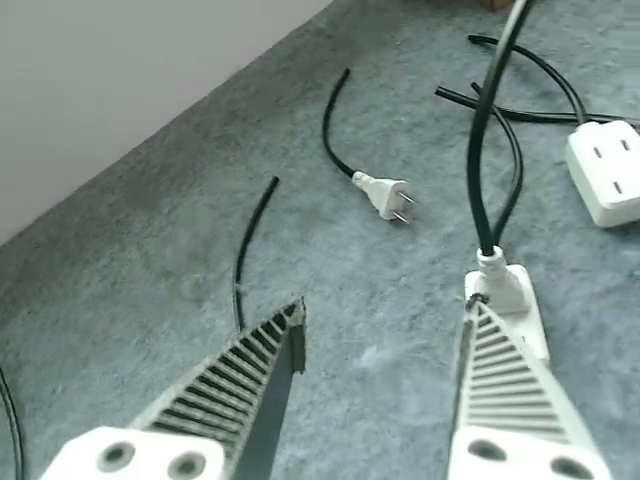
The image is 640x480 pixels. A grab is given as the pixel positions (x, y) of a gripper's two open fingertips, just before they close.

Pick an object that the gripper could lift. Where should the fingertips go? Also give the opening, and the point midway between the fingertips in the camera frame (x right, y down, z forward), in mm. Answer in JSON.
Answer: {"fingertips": [[353, 206], [390, 175]], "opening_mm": 30, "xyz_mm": [33, -31, 283]}

